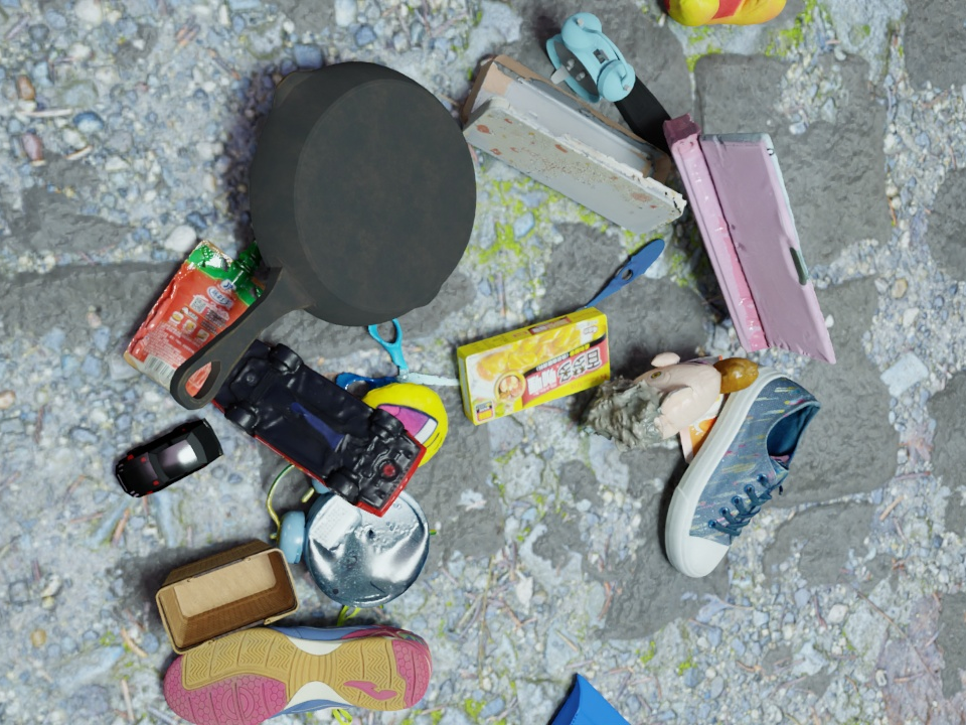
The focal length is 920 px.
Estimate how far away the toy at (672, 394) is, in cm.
89.1
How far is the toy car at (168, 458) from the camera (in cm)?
80.5
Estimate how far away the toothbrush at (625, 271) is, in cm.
93.1
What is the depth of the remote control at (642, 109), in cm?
92.1
